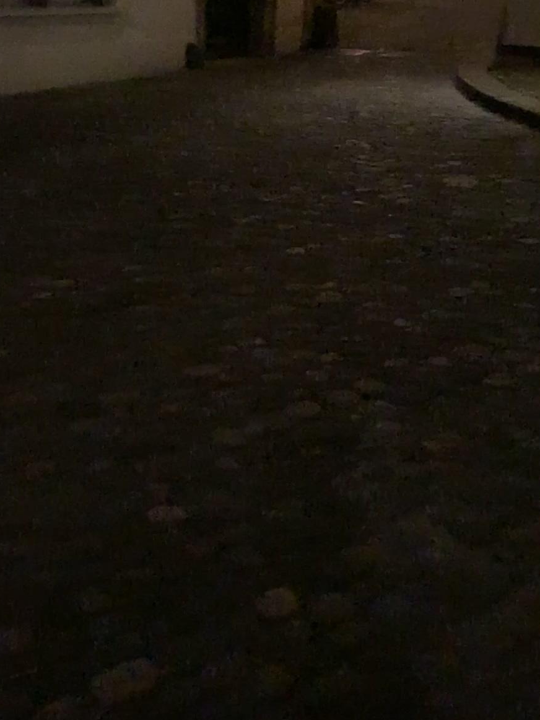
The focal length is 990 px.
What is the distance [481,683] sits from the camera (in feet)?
6.32

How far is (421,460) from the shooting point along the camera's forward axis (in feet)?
8.82

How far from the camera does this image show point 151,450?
267 centimetres

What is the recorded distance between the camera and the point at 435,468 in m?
2.65

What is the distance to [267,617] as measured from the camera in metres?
2.07

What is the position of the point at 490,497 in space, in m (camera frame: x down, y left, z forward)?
(0.34, -0.55, 2.53)

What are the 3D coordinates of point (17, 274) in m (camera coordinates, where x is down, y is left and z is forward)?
(-0.34, 1.02, 3.91)

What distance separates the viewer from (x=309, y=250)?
14.2 feet

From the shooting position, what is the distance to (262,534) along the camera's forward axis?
7.70 ft

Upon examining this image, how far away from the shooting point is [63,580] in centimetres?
215

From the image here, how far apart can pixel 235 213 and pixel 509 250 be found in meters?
1.33

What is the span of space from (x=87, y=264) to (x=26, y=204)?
996 mm

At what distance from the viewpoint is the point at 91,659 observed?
1937 mm

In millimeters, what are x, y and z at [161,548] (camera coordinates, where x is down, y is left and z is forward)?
(426, 249, 2278)

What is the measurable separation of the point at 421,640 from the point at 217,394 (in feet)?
3.81
